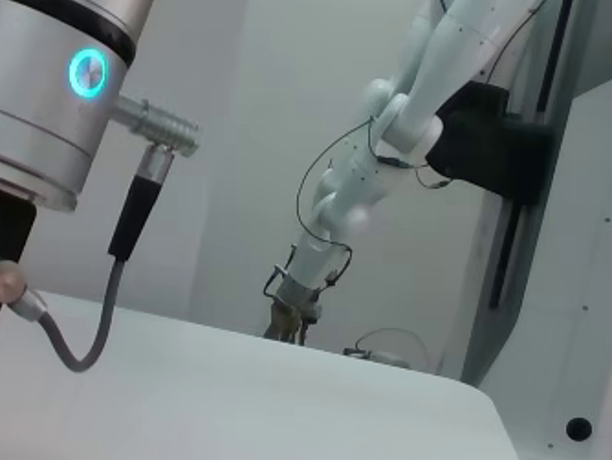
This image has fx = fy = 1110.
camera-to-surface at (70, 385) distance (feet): 2
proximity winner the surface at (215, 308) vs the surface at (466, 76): surface at (466, 76)
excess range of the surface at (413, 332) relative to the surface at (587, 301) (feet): 2
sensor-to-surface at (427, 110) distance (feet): 6
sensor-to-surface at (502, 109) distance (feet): 7
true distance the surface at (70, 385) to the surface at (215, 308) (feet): 7
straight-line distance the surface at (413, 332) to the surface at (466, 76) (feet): 3
